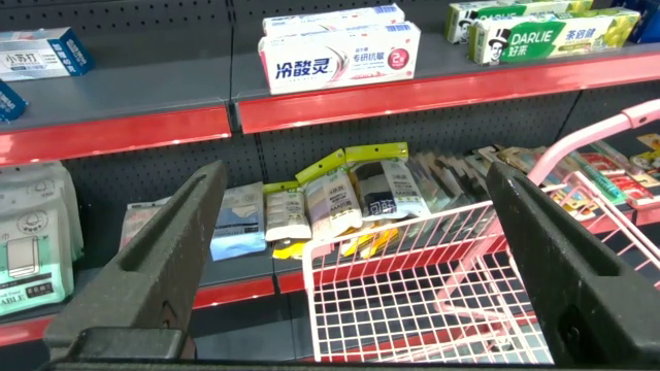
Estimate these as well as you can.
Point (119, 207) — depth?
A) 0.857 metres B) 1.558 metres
A
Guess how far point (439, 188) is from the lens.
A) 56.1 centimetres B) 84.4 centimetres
B
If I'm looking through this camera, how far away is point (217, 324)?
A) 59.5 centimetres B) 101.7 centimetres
B
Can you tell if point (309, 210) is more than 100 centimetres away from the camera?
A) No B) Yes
A
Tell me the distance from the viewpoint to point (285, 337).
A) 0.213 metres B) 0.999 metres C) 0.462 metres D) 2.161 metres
B
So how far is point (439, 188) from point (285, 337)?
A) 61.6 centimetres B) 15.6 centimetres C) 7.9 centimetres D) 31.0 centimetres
A
